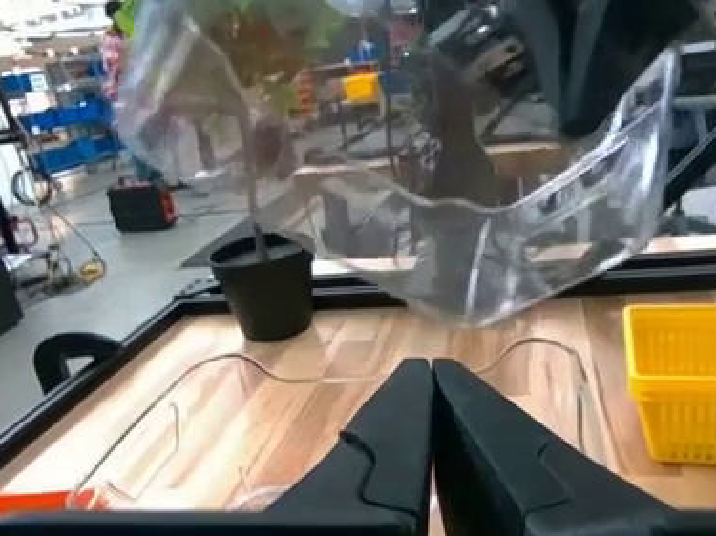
- nearer to lens (the spot at pixel (550,412) / the spot at pixel (199,321)): spot at pixel (550,412)
- the spot at pixel (8,298) vs the spot at pixel (323,420) farther: spot at pixel (8,298)
- the spot at pixel (275,369) distance to camera (m): 0.661
- the spot at pixel (79,281) range from camera (m): 4.492
